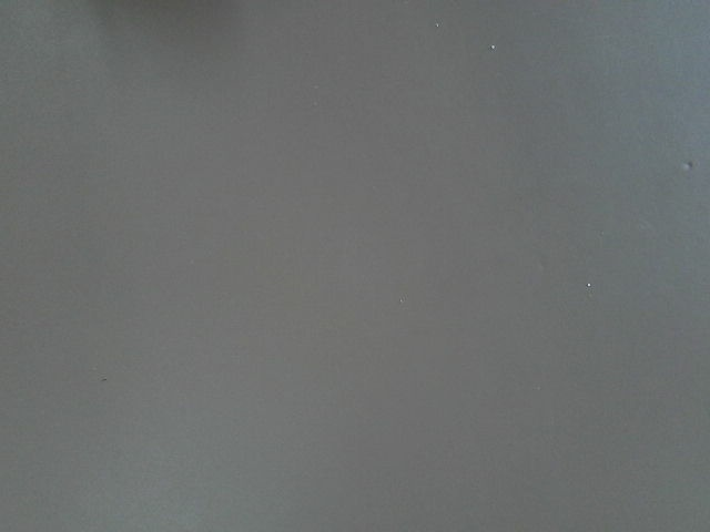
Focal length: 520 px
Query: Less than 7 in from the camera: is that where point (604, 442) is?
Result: No.
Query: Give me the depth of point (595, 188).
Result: Estimated at 14.3 in.
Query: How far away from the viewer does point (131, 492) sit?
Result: Maybe 14.9 in.
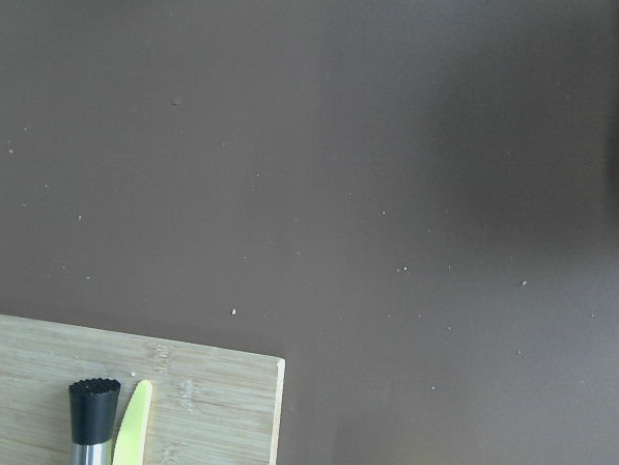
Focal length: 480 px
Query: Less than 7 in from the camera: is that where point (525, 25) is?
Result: No.
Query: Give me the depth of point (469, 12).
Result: Estimated at 12.5 in.
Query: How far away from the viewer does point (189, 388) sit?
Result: Maybe 12.9 in.
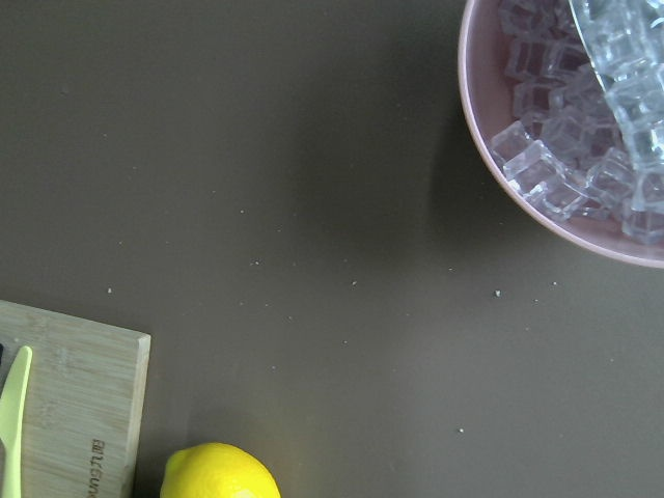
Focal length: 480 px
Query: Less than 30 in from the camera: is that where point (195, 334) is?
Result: Yes.
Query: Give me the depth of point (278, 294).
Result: Estimated at 14.0 in.
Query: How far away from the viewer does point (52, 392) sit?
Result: Maybe 14.6 in.
